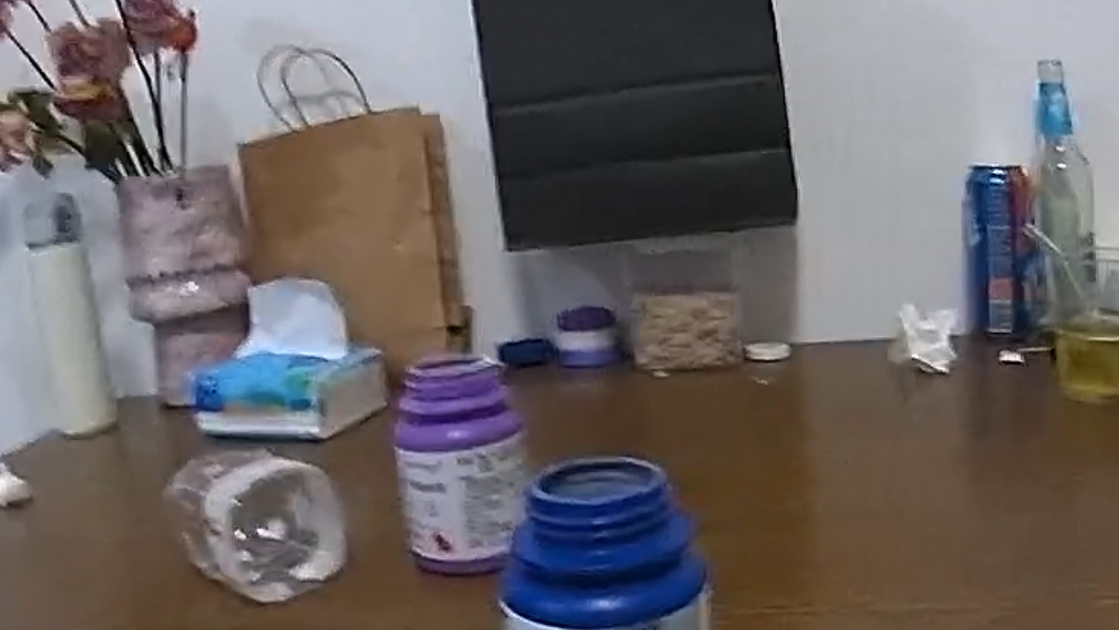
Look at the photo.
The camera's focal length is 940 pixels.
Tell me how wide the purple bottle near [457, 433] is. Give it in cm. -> 6.1 centimetres
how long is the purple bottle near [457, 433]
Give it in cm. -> 10.6 centimetres
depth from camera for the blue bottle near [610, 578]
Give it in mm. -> 259 millimetres
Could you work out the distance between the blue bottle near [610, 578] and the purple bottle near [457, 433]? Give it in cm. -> 19.3 centimetres
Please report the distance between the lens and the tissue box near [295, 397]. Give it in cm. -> 73.4 centimetres
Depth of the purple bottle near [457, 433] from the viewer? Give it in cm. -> 44.3 centimetres
